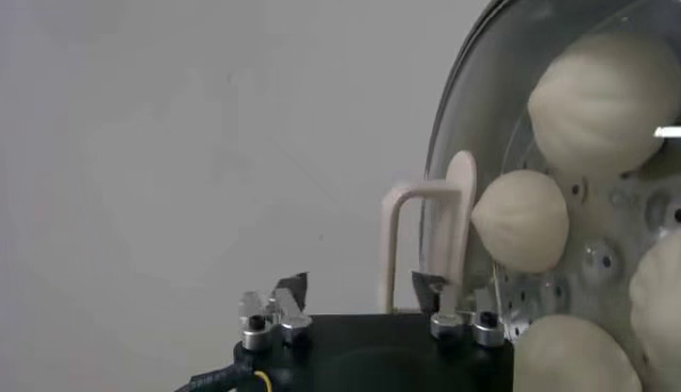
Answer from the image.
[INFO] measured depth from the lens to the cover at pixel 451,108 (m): 0.29
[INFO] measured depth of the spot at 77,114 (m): 0.48
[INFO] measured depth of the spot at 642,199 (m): 0.18
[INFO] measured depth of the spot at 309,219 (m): 0.52
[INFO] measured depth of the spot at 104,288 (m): 0.53
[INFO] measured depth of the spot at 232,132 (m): 0.50
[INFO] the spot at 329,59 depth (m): 0.48
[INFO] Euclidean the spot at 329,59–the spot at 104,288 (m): 0.48
